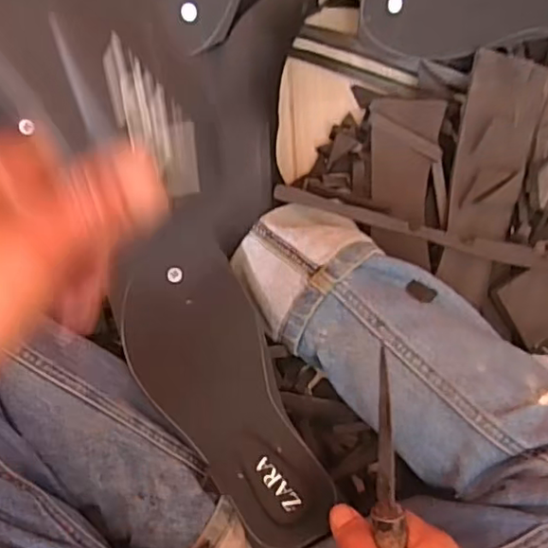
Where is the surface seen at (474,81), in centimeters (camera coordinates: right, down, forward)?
(16.2, -15.4, 53.0)

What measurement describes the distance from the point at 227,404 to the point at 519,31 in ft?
1.283

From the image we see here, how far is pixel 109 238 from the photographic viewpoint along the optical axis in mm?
234

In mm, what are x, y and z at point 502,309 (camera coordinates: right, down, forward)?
(191, 33, 520)

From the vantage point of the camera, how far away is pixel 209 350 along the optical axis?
1.449 ft

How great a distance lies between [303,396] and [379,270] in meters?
0.122

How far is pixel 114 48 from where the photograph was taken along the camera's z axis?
9.20 inches

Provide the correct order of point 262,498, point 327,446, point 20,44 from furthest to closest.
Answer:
point 327,446, point 262,498, point 20,44

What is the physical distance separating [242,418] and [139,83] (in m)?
0.272

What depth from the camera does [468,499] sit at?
0.420 m

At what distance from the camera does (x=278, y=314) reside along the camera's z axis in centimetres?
45.4

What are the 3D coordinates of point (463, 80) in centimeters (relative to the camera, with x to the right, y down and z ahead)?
(16.0, -16.2, 55.3)

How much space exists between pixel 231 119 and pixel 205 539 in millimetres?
316

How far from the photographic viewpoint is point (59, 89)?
0.234 meters

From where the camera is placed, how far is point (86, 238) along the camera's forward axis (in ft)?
0.752

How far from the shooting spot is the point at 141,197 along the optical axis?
0.234 m

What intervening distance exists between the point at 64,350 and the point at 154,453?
9.9cm

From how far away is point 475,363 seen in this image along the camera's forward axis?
424mm

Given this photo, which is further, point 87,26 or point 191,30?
point 191,30

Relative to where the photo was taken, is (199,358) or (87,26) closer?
(87,26)

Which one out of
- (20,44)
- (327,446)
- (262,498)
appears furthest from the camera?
(327,446)

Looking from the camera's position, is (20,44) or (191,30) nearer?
(20,44)

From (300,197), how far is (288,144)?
0.076 meters
